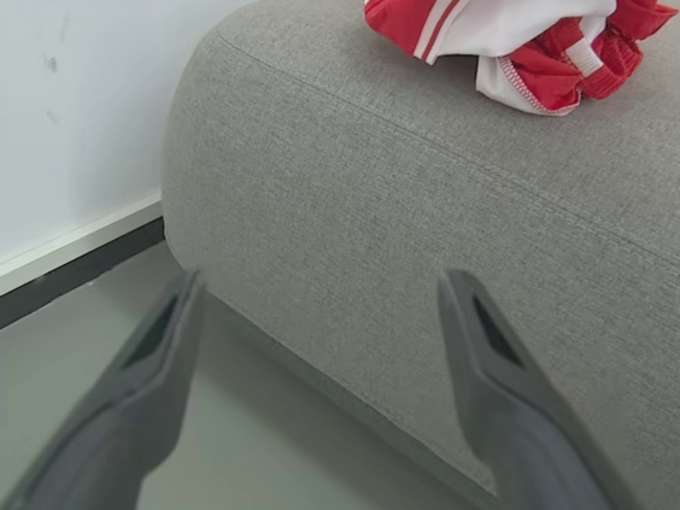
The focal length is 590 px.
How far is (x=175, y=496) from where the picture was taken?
48.1 cm

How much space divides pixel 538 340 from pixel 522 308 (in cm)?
2.2

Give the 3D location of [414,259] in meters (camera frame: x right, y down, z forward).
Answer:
(0.048, 0.003, 0.380)

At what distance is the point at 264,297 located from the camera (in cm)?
47.3

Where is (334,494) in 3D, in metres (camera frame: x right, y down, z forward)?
(-0.004, 0.214, 0.513)

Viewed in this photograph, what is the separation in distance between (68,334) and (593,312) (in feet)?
1.607

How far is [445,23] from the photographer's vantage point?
356mm

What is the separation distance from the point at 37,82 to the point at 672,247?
1.594ft

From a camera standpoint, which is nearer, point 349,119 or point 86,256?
point 349,119

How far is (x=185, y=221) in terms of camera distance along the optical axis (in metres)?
0.493

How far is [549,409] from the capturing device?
0.089 metres

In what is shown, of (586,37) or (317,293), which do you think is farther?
(317,293)

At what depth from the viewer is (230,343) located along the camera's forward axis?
61.1 centimetres

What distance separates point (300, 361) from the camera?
0.508 metres

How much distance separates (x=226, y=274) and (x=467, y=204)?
223 mm

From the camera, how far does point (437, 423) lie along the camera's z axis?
1.400ft

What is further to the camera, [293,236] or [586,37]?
[293,236]
